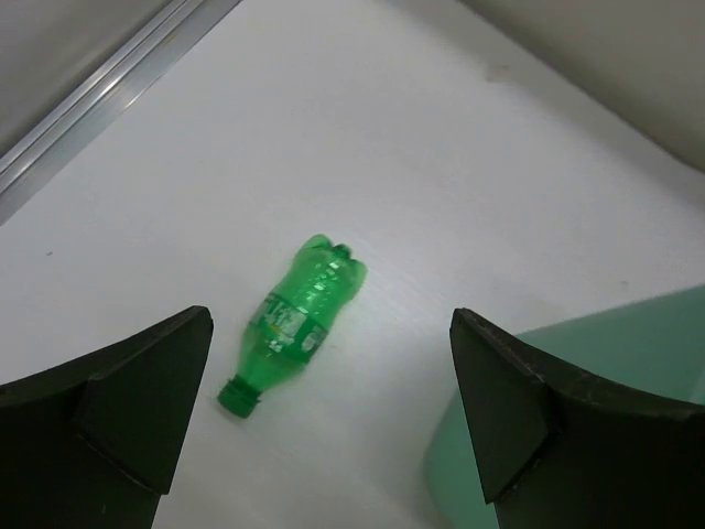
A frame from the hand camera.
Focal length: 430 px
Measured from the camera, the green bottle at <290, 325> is 34.9 centimetres away.
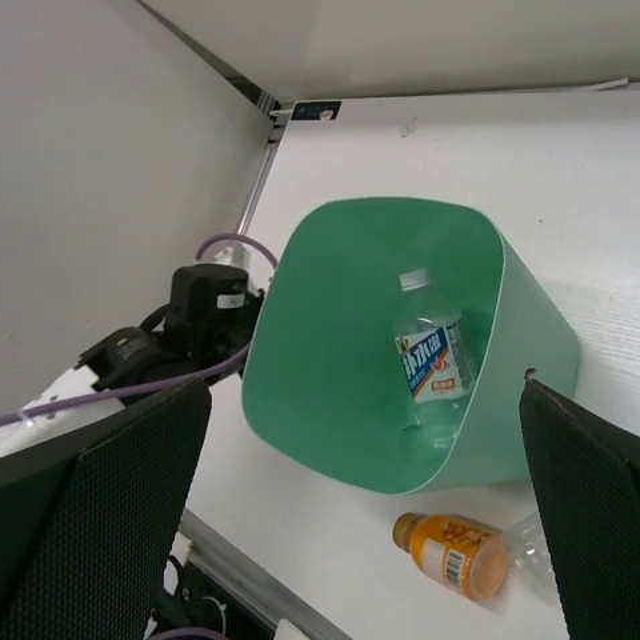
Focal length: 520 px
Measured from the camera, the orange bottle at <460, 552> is 48.7 centimetres away.
